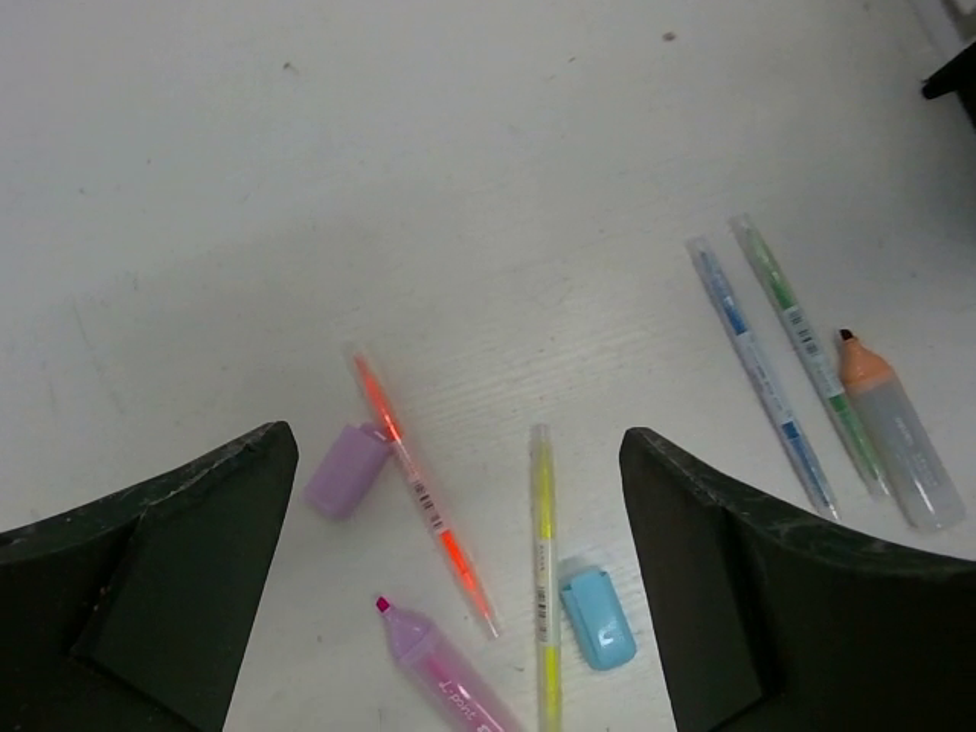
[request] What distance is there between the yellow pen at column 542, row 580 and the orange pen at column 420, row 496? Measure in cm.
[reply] Approx. 6.9 cm
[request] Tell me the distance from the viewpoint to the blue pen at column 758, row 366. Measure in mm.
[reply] Approx. 296 mm
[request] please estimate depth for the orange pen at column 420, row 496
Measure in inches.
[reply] Approx. 11.4 in
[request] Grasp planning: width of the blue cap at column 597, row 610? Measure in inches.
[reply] Approx. 0.9 in
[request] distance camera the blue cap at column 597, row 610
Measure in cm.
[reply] Approx. 26.8 cm
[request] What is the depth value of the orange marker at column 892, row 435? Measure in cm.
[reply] Approx. 28.6 cm
